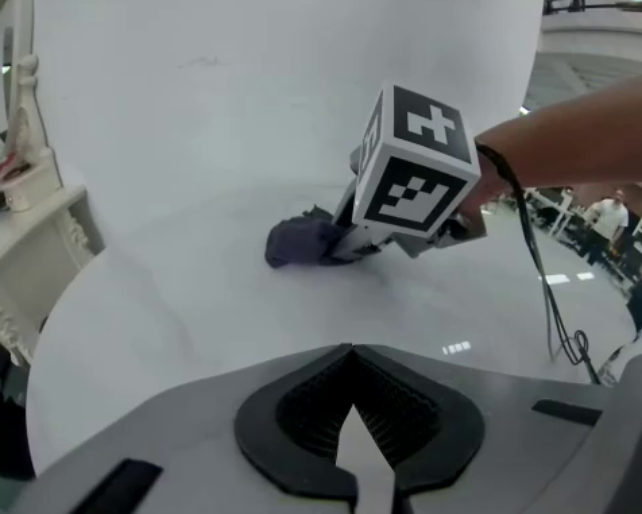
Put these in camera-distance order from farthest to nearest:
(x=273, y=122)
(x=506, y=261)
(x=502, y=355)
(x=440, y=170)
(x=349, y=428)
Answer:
(x=273, y=122) > (x=506, y=261) > (x=502, y=355) > (x=349, y=428) > (x=440, y=170)

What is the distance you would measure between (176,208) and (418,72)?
67.2 cm

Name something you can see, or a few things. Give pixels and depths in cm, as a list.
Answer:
- table (182, 305): 19.6 cm
- cloth (300, 238): 24.5 cm

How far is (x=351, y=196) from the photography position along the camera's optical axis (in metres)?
0.239

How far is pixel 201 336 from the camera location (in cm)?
17.4

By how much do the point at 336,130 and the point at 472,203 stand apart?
1.157 ft

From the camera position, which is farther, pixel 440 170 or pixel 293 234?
pixel 293 234

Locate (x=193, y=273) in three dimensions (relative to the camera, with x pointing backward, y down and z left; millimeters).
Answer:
(-232, 20, 154)

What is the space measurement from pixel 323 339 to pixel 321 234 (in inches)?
4.71

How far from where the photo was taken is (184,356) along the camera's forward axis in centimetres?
15.7

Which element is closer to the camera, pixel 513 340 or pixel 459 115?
pixel 459 115

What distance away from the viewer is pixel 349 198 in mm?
240

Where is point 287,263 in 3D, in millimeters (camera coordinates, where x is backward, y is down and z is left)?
(-256, 8, 41)

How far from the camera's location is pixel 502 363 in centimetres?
15.9

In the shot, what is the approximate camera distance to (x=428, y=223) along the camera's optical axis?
0.438 ft

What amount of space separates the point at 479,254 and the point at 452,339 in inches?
8.72

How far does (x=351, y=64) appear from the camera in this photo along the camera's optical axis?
30.9 cm

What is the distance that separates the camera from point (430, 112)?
0.101 meters
